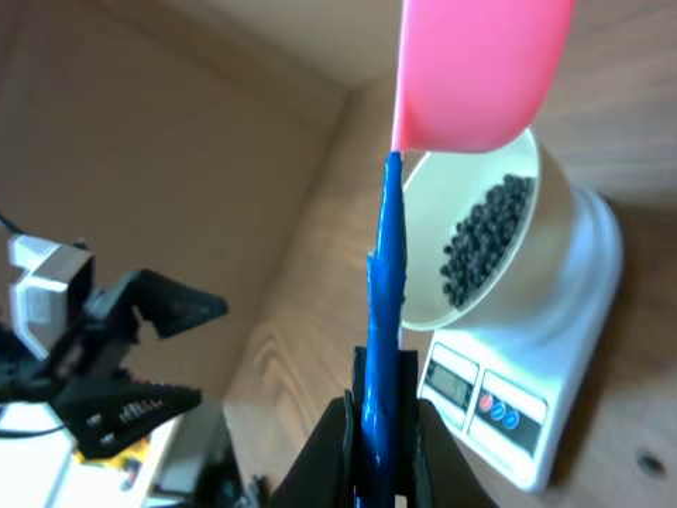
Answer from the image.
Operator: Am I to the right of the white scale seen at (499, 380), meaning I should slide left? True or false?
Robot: false
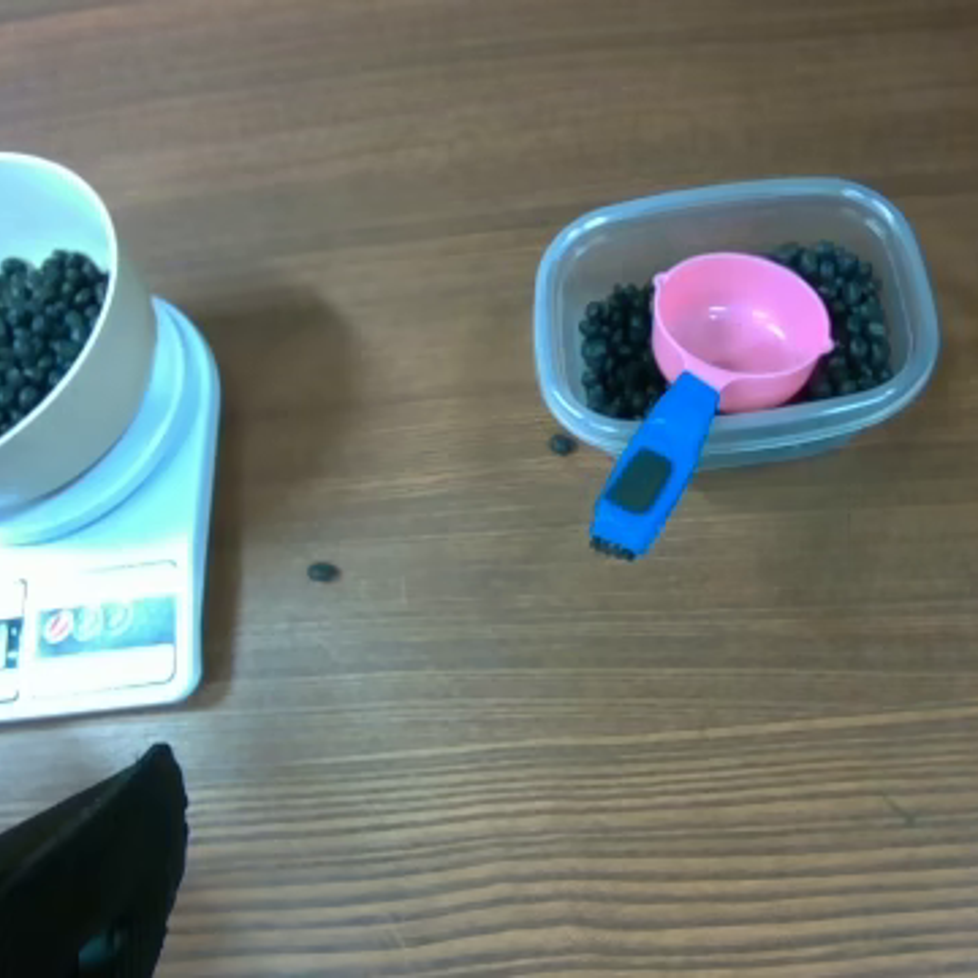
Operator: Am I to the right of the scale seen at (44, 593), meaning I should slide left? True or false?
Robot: true
